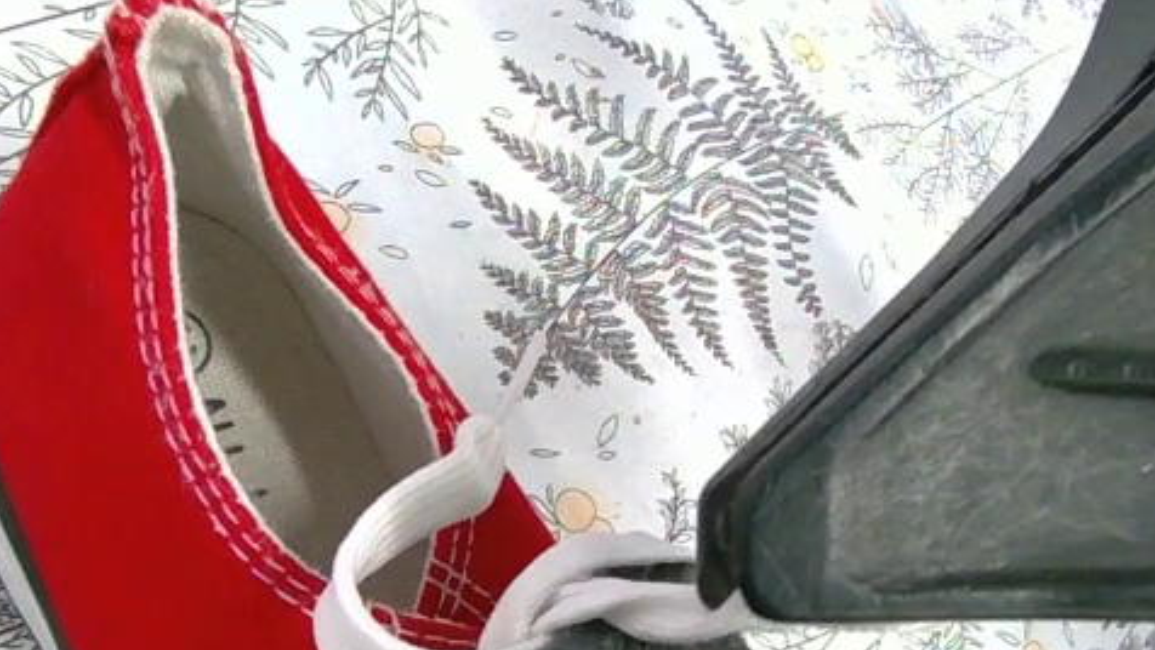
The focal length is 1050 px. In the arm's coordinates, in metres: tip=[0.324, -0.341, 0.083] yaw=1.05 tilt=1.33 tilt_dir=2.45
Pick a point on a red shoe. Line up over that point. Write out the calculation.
Red shoe: pixel (188, 389)
Where the gripper would land: (659, 586)
Error right in the image ~ -0.065 m
Error up in the image ~ 0.016 m
Image right, in the arm's axes = (cos(yaw), sin(yaw)) = (cos(1.05), sin(1.05)) = (0.498, 0.867)
Image up, in the arm's axes = (-sin(yaw), cos(yaw)) = (-0.867, 0.498)
Move = error right * image right + error up * image up = -0.065 * (0.498, 0.867) + 0.016 * (-0.867, 0.498) = (-0.046, -0.048) m
Target = tip + move = (0.324, -0.341) + (-0.046, -0.048) = (0.278, -0.389) m
Distance to move = sqrt((-0.046)**2 + (-0.048)**2) = 0.066 m
Lined up before moving (within 0.02 m)? 0.066 >= 0.02, so no
